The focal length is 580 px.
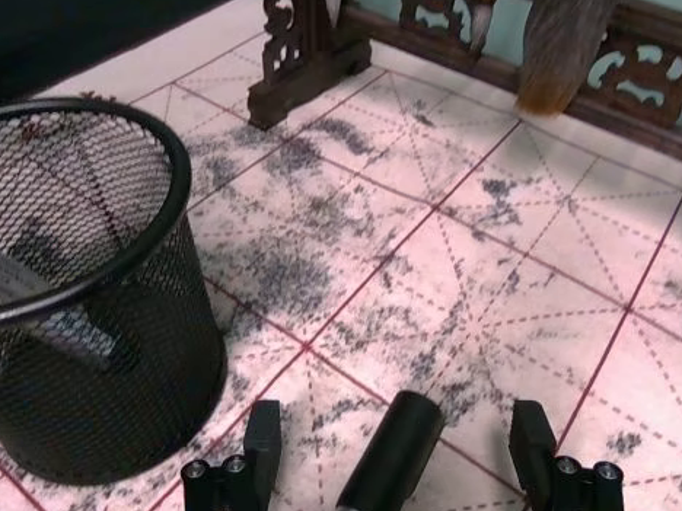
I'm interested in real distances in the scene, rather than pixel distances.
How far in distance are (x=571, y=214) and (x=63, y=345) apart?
23.5 centimetres

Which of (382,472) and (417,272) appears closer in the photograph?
(382,472)

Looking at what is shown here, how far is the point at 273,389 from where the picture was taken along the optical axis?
0.222 metres

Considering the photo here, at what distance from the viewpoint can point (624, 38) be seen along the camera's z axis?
226 millimetres

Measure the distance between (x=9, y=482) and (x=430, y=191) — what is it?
215 millimetres

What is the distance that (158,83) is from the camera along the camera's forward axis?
1.206ft

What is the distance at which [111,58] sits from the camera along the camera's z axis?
1.274 ft

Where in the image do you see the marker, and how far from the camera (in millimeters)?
[389, 463], 186 millimeters

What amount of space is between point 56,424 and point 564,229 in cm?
22.8

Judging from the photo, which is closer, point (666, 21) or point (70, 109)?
point (70, 109)

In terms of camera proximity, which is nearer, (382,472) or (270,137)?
(382,472)

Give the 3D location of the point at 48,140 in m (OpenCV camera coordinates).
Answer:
(-0.098, -0.039, 0.195)

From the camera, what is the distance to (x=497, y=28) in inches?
13.60

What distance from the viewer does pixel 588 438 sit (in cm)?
20.6

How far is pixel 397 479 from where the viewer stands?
0.605ft

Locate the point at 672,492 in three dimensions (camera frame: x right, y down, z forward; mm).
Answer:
(114, 82, 193)

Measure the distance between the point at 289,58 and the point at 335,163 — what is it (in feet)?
0.228

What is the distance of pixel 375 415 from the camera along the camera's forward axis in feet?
0.703
